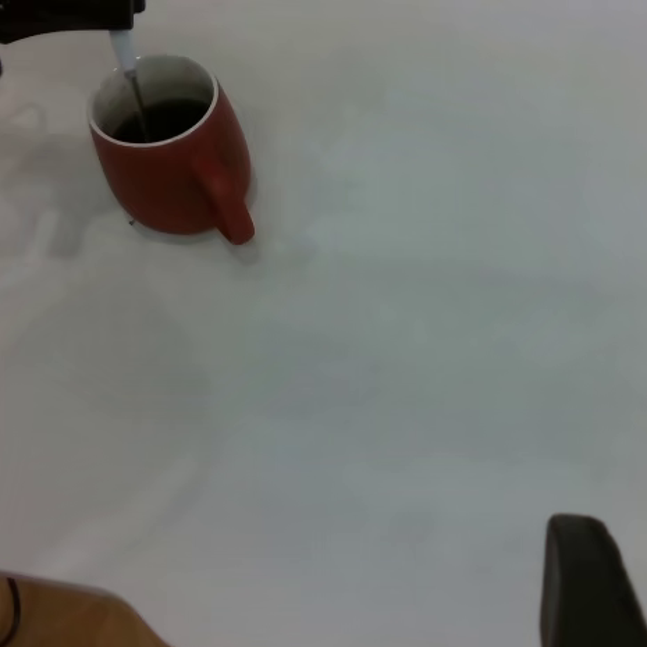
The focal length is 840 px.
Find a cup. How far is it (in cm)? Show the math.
Position in the image: (173, 176)
Edge pixels: (142, 59), (200, 233)
Size in pixels = √((200 - 142)² + (233 - 59)²) = 183 px
Physical size ≈ 11.7 cm
Depth = focal length · physical size / size in pixels = 840 · 11.7 / 183 = 53.7 cm
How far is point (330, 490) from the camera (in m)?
0.498
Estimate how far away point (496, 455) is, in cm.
50.6
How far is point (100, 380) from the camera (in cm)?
53.7
